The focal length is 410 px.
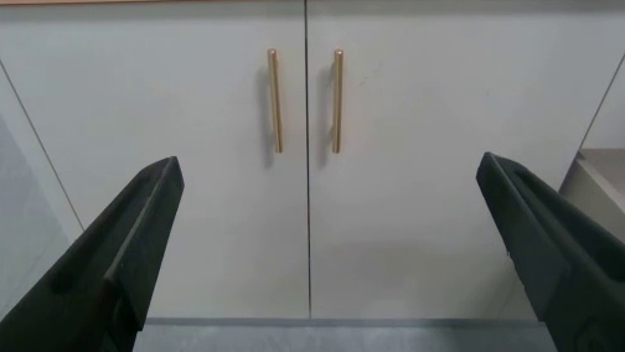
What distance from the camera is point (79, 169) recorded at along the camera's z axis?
58.8 cm

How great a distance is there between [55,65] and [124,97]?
0.295ft

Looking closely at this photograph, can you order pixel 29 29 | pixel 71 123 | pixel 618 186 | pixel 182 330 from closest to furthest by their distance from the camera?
pixel 29 29
pixel 71 123
pixel 618 186
pixel 182 330

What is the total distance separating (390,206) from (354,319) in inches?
15.39

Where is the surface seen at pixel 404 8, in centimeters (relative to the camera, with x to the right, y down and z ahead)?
(10.5, -19.1, 46.3)

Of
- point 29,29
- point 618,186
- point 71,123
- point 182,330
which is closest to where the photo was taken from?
point 29,29

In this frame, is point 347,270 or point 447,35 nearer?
point 447,35

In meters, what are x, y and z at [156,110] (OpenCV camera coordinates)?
(-0.210, -0.087, 0.534)

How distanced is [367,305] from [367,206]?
26.6 cm

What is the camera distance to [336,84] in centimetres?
48.8

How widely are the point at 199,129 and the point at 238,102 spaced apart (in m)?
0.072

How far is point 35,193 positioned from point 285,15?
0.470 m

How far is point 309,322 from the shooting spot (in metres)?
0.915

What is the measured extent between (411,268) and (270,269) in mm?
257

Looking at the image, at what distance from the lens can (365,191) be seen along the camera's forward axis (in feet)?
2.042

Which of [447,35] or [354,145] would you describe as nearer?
[447,35]

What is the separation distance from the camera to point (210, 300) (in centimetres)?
77.8

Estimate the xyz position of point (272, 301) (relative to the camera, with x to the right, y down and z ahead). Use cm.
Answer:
(-8.2, 25.2, 78.7)

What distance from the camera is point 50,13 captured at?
458 millimetres

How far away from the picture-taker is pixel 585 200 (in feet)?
1.881

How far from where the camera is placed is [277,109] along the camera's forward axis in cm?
49.9

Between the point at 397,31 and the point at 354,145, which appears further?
the point at 354,145

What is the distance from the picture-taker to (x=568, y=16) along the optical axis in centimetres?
47.2
